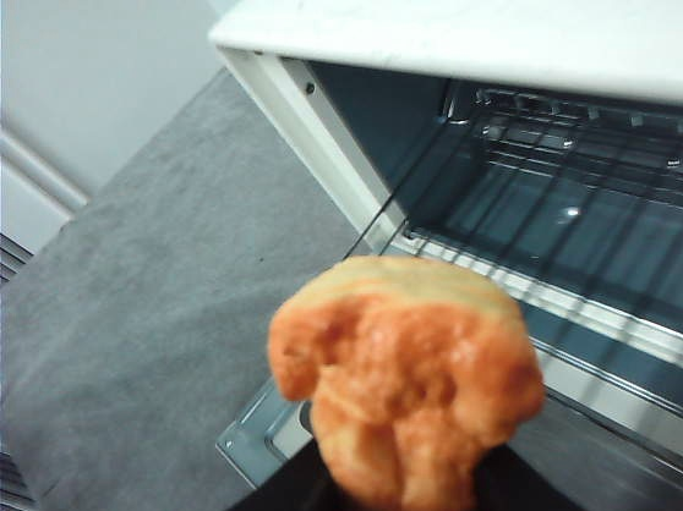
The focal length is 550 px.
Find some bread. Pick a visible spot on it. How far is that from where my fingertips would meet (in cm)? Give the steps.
Where the fingertips would meet: at (405, 424), depth ≈ 12.3 cm
Bread: at (403, 393), depth ≈ 8.3 cm
Ahead = object depth − fingertip depth = 8.3 − 12.3 = -4.0 cm
Right of the fingertips ≈ -0.1 cm
Down from the fingertips ≈ -1.4 cm
Total distance = √(ahead² + right² + down²) = √((-4.0)² + (-0.1)² + (-1.4)²) = 4.2 cm
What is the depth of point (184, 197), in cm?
59.4
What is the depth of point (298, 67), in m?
0.254
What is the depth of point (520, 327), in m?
0.090
